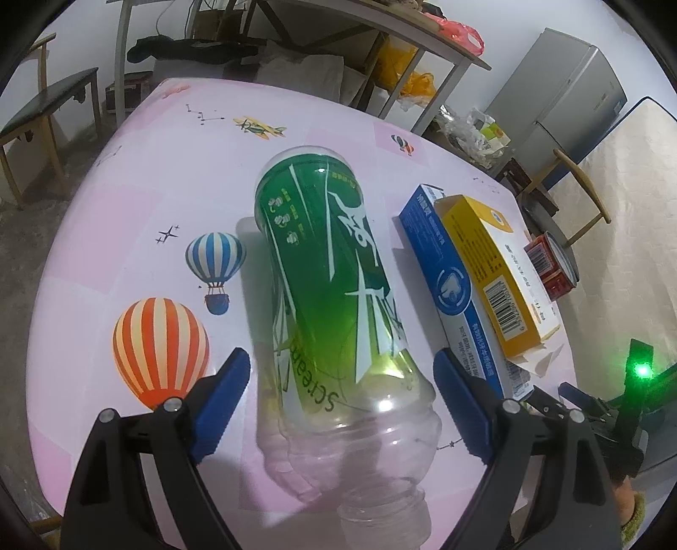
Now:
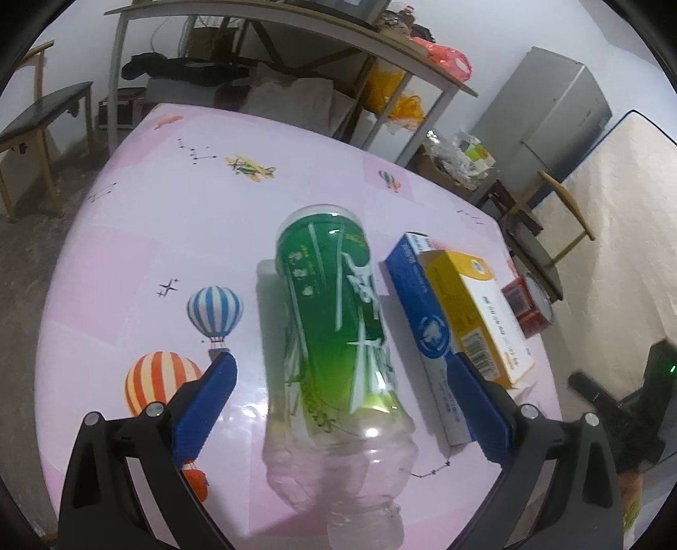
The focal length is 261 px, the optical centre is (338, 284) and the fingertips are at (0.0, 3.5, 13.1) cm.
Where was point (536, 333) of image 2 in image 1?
[557, 298]
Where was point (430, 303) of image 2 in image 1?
[448, 255]
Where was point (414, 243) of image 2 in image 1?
[429, 194]
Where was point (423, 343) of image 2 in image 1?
[441, 299]
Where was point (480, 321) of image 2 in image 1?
[504, 268]
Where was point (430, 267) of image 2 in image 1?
[447, 215]
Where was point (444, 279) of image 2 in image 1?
[462, 226]
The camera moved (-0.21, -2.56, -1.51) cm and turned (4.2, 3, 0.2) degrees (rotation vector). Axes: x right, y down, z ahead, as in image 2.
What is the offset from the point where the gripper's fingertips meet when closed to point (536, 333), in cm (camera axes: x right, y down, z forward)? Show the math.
In image 1: (557, 298)
Lens distortion: too large to triangulate
Depth by eye ≈ 20.5 cm
Right of the camera ≈ 20.0 cm
Down from the camera ≈ 4.9 cm
From the fingertips = (right, down, depth) - fingertips = (20.0, 4.9, 20.5) - (0.0, 3.5, 13.1) = (20.0, 1.4, 7.4) cm
Is that point where the fingertips would close? no
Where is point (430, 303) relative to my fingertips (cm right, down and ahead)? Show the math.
In image 1: (448, 255)
Lens distortion: too large to triangulate
Depth by eye ≈ 21.3 cm
Right of the camera ≈ 7.9 cm
Down from the camera ≈ 1.6 cm
From the fingertips = (right, down, depth) - fingertips = (7.9, 1.6, 21.3) - (0.0, 3.5, 13.1) = (7.9, -1.9, 8.2) cm
Is that point where the fingertips would close? no
